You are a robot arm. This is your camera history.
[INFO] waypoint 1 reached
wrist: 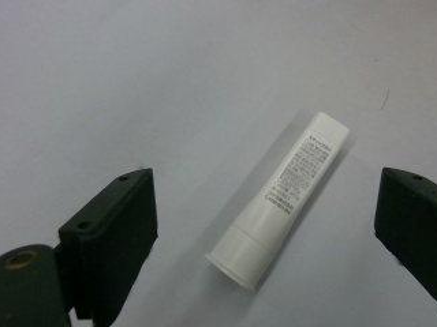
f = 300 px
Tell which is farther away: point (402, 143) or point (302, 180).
point (402, 143)
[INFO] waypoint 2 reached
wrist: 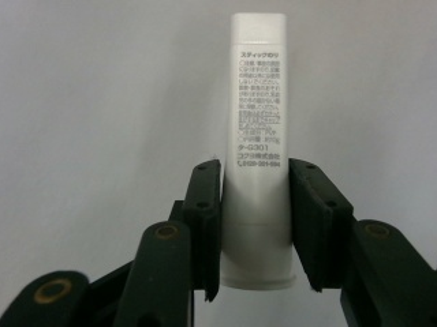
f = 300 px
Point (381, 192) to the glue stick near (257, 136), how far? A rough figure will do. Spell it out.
one hundred ten millimetres
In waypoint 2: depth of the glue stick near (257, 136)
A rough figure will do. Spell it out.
seventy-nine millimetres
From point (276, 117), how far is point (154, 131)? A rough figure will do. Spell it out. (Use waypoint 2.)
eighty-three millimetres
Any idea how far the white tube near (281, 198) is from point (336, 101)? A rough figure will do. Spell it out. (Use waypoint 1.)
seventy-three millimetres
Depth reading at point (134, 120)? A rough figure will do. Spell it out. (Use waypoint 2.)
one hundred forty-seven millimetres
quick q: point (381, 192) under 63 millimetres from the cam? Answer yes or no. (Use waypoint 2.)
no
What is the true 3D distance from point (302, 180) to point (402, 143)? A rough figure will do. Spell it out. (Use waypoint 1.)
sixty-nine millimetres
